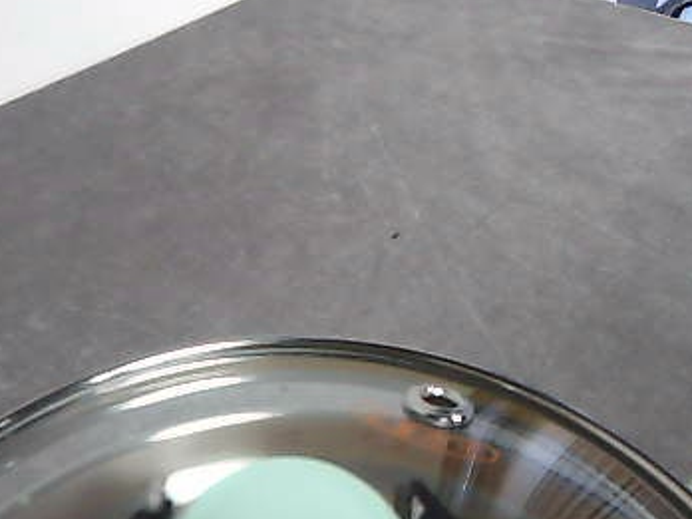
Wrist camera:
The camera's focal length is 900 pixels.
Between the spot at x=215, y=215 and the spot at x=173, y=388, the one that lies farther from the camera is the spot at x=215, y=215.
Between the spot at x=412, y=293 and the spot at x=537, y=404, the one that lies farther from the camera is the spot at x=412, y=293.
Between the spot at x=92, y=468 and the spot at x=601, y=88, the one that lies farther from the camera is the spot at x=601, y=88.
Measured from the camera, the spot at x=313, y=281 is 464 millimetres away.
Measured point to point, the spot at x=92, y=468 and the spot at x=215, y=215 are 353 millimetres apart.
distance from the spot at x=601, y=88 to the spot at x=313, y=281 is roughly 292 millimetres
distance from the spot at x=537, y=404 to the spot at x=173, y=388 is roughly 71 millimetres
